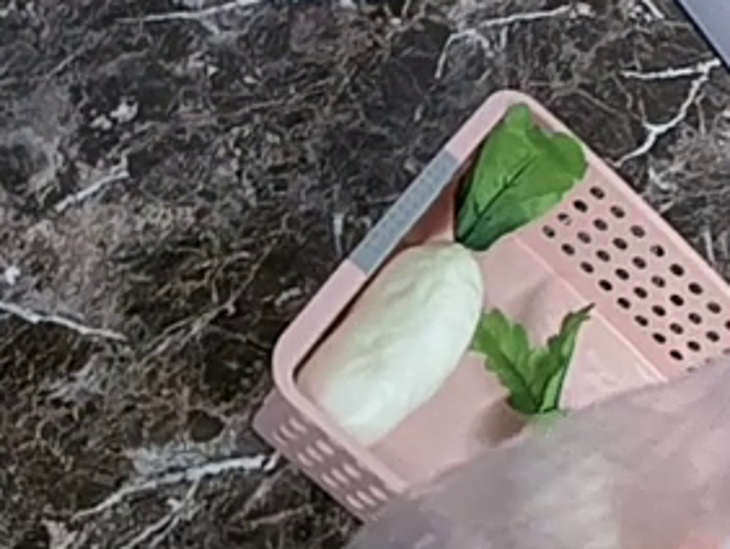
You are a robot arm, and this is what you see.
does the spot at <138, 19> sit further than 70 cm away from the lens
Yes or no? no
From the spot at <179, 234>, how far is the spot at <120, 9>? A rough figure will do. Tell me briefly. I'd say 15 cm.
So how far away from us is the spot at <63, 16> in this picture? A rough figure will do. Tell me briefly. Close to 46 cm.
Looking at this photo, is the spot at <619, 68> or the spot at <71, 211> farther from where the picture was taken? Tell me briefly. The spot at <619, 68>, by depth.
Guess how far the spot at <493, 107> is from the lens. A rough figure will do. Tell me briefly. Looks like 43 cm.
